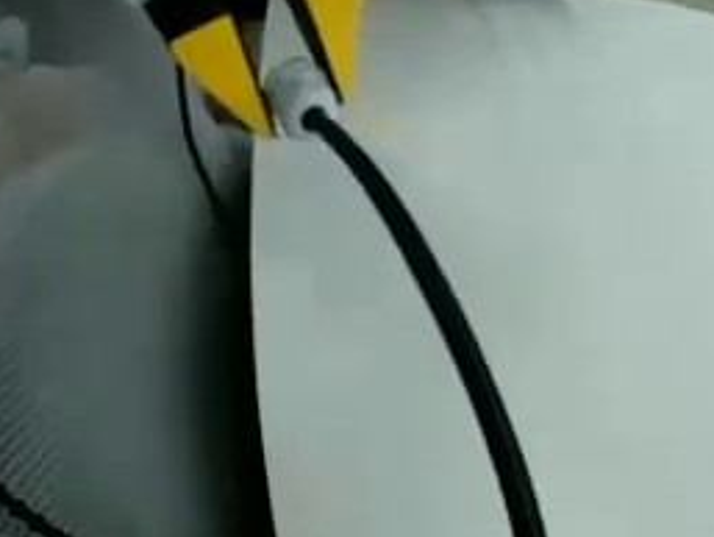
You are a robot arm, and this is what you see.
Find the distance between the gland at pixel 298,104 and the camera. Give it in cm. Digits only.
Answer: 17.9
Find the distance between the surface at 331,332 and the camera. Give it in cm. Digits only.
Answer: 30.7
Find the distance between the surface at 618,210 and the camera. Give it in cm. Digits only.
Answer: 37.1
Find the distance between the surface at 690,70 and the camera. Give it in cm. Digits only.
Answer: 51.4
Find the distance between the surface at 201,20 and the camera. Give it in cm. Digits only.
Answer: 17.0
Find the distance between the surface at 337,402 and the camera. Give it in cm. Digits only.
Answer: 28.3
